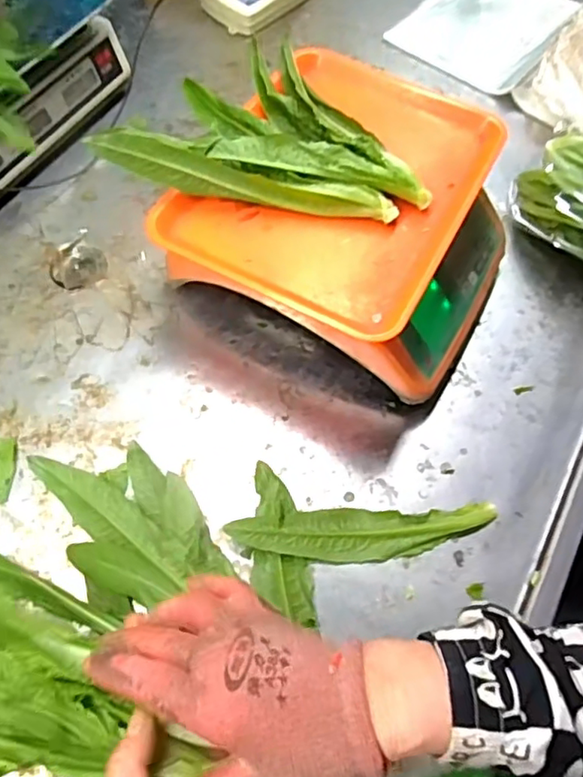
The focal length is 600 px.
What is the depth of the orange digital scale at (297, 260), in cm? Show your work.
Opposite edges: (161, 195), (459, 350)
Real size ≈ 32.7 cm
Size in the image = √((459 - 161)² + (350 - 195)²) = 336 px
Depth = focal length × real size / size in the image = 600 × 32.7 / 336 = 58.4 cm
